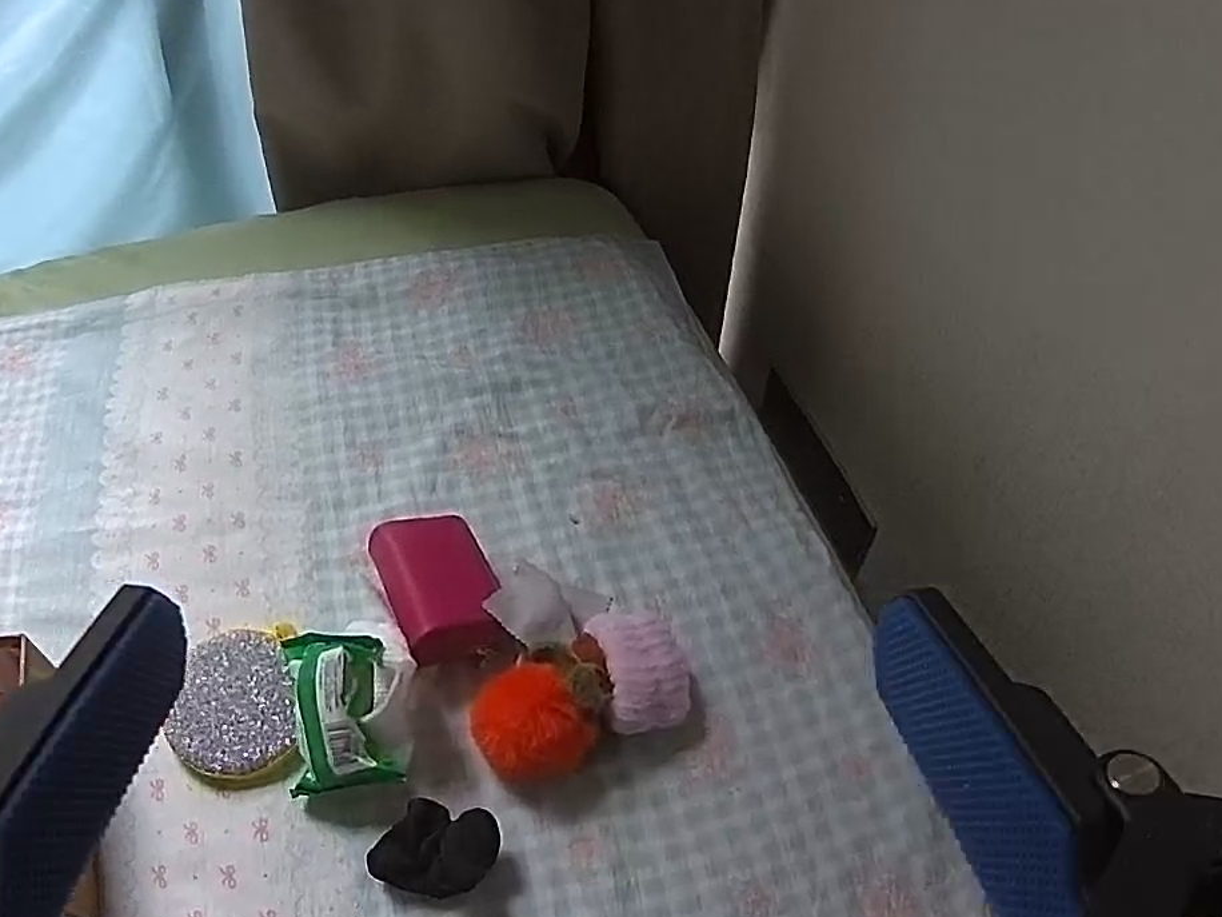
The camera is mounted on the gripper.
### From the camera's view, to catch the black scrunchie at x=436, y=846 before it topples sideways into the pink scrunchie at x=643, y=666, put the support on its right or left side?
right

### From the camera's view, which side of the green wipes pack should I push, left or right, to slide it toward the orange pompom?
left

### Should I advise someone starting from the pink scrunchie at x=643, y=666 to search to the right in the image for the green wipes pack?
no

